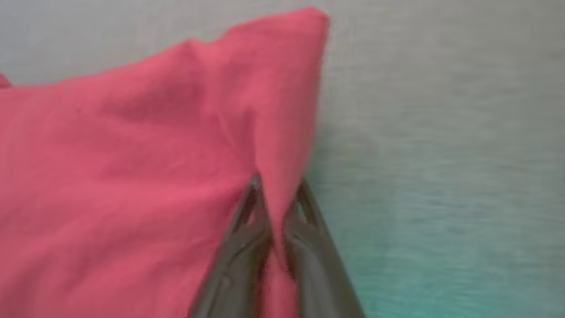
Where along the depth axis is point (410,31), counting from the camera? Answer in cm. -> approx. 15.5cm
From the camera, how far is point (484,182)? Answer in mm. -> approx. 112mm
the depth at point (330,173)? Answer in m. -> approx. 0.124m
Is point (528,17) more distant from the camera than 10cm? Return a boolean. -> true
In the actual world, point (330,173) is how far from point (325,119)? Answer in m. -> approx. 0.025m
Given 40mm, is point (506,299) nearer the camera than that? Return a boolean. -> false
